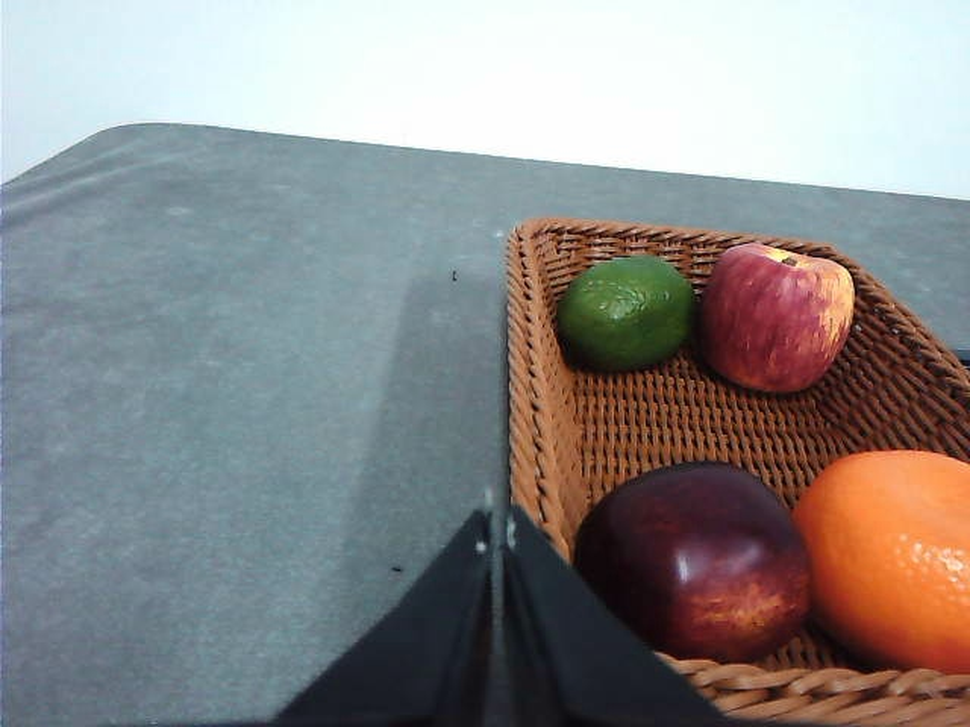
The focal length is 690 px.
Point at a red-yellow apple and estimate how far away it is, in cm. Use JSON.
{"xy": [776, 306], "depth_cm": 32.4}
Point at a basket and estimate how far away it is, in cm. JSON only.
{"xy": [587, 430], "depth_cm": 32.2}
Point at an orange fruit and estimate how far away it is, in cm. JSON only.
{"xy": [884, 515], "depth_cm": 21.1}
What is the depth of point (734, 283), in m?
0.337
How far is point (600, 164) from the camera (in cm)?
72.6
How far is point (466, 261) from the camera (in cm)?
49.6
